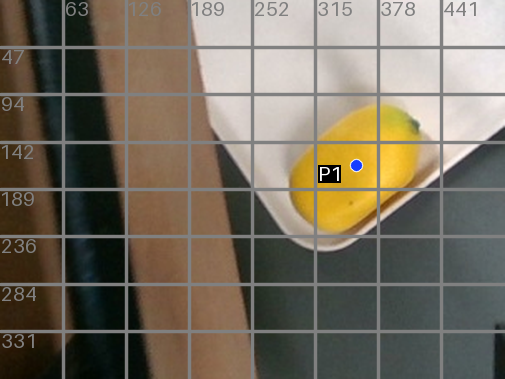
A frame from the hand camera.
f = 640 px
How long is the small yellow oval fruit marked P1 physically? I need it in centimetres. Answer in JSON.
{"value_cm": 7.9}
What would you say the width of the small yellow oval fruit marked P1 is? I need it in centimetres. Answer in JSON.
{"value_cm": 5.0}
